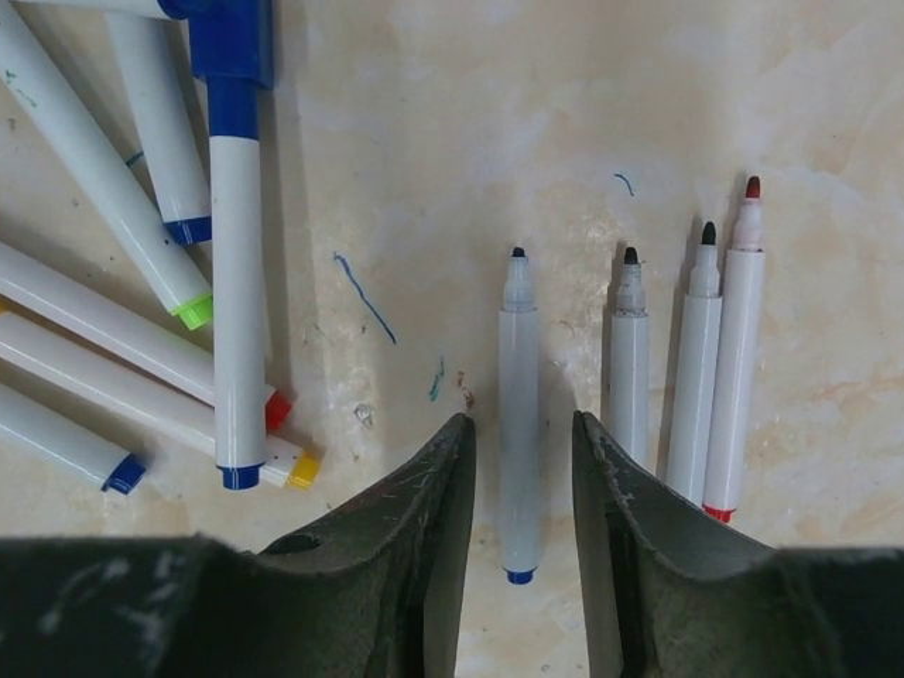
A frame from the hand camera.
The Euclidean distance from the gripper fingertips to the uncapped white pen @ (517, 339) is 21 mm.
